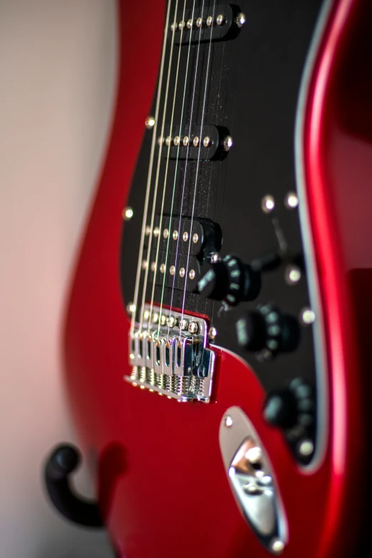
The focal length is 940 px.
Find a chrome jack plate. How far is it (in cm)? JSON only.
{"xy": [252, 479], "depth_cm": 45.4}
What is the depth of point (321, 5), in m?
0.425
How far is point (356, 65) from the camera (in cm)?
42.6
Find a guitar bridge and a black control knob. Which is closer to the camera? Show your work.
Guitar bridge: at (172, 355), depth ≈ 50.8 cm
Black control knob: at (229, 281), depth ≈ 46.1 cm
Compare the depths: 46.1 < 50.8
Answer: black control knob
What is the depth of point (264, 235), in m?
0.453
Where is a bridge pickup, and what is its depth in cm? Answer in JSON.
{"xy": [186, 236], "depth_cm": 51.1}
